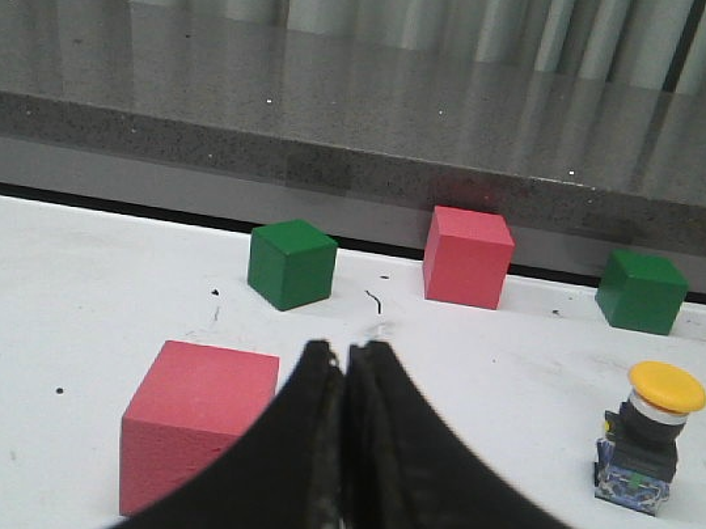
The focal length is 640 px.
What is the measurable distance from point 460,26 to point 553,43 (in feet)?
0.536

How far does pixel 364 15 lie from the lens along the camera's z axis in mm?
1139

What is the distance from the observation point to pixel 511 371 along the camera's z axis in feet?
1.501

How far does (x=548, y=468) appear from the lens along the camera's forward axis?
37.6 centimetres

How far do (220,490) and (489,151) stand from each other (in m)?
0.569

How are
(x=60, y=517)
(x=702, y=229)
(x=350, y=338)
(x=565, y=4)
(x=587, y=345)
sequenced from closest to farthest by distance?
(x=60, y=517) → (x=350, y=338) → (x=587, y=345) → (x=702, y=229) → (x=565, y=4)

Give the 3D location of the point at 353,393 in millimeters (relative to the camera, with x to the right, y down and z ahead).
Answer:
(0, 23, 114)

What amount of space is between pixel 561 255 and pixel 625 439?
25.9 centimetres

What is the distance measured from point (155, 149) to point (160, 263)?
11.2cm

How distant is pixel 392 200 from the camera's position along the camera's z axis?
570 millimetres

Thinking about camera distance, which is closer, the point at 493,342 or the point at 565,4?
the point at 493,342

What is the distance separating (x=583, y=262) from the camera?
0.585 metres

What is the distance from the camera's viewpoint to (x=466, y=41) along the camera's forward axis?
1.133 metres

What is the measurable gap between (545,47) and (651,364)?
0.895 metres

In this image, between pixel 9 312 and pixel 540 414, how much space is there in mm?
354

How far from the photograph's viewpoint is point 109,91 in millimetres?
592

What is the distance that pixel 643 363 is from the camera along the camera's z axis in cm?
34.8

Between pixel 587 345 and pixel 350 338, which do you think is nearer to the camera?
pixel 350 338

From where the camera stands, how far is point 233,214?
0.589 metres

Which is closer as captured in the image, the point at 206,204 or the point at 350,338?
the point at 350,338

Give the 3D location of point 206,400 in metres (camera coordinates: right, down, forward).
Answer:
(-0.067, 0.062, 0.296)

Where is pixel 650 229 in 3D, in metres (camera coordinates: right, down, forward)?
(0.259, -0.030, 0.563)

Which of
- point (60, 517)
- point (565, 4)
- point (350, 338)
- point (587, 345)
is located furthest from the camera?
point (565, 4)
